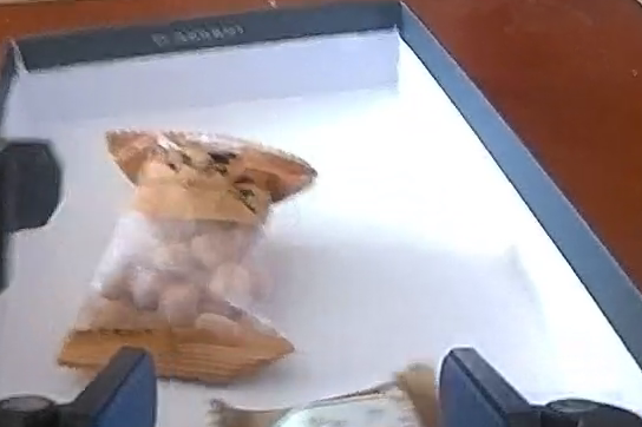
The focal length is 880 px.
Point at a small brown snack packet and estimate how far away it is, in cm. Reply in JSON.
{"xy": [181, 282], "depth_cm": 23.8}
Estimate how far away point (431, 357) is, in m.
0.24
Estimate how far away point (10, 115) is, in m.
0.33
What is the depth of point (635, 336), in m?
0.20
